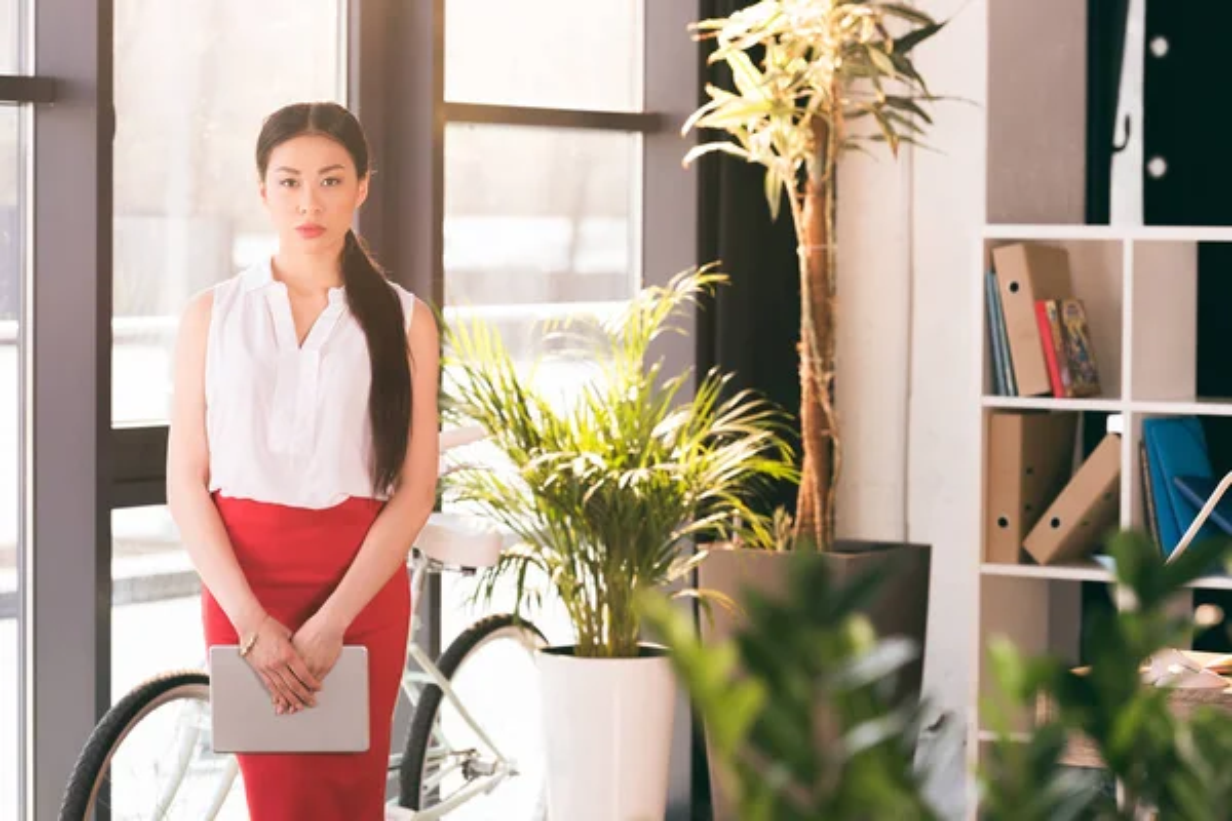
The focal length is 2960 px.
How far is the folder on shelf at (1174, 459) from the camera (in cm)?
661.8
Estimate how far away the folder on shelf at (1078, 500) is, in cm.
686.5
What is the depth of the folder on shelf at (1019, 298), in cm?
682.9
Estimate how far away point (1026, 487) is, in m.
6.937
